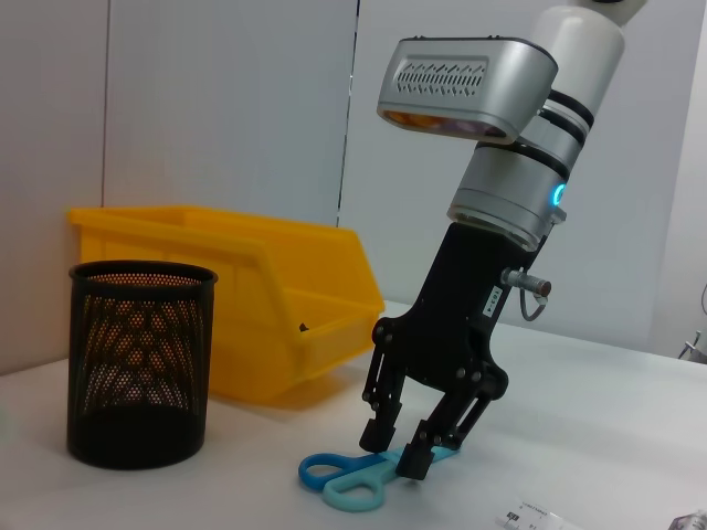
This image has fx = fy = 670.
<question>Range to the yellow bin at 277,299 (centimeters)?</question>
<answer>Approximately 45.0 cm.</answer>
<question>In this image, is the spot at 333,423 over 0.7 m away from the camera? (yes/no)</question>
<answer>No.</answer>
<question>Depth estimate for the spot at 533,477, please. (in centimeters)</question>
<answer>41.8 cm, roughly.</answer>
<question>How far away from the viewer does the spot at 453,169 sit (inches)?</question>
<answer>Maybe 33.4 in.</answer>
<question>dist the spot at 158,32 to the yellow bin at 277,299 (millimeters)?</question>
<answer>285 mm</answer>
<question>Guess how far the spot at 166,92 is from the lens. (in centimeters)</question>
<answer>Close to 60.2 cm.</answer>
